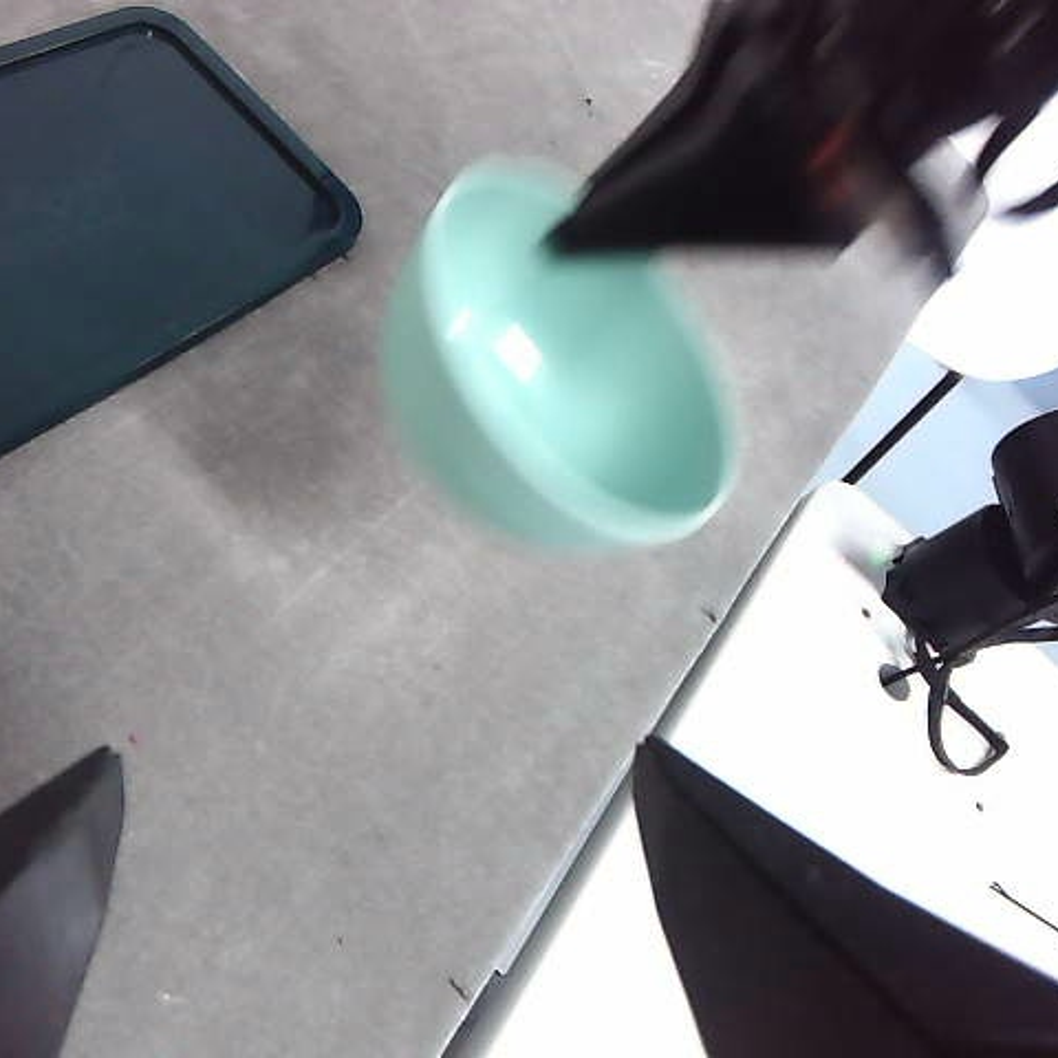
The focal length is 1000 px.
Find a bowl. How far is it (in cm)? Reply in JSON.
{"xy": [554, 391], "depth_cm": 35.8}
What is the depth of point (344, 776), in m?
0.365
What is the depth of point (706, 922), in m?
0.100
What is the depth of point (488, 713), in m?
0.403
